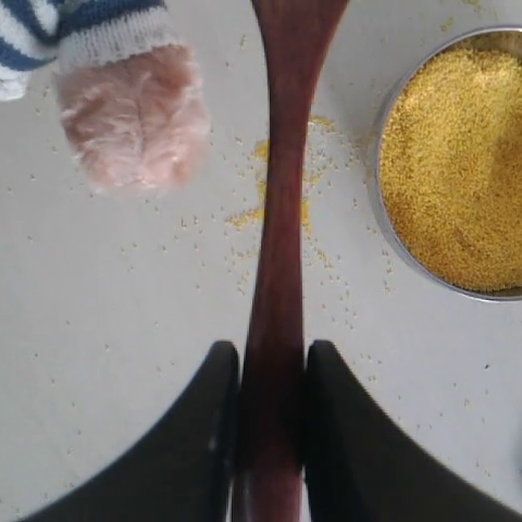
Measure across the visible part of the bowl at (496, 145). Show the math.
True size ≈ 14.1 cm
Edge pixels: (496, 27), (496, 300)
Apparent size = 300 - 27 = 273 px
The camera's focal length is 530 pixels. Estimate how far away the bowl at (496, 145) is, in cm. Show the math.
Depth = focal length · true size / apparent size = 530 · 14.1 / 273 = 27.4 cm
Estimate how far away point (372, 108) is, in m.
0.336
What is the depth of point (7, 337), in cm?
31.9
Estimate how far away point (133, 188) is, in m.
0.184
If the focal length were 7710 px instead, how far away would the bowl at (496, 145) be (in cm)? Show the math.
Depth = focal length · true size / apparent size = 7710 · 14.1 / 273 = 398.2 cm
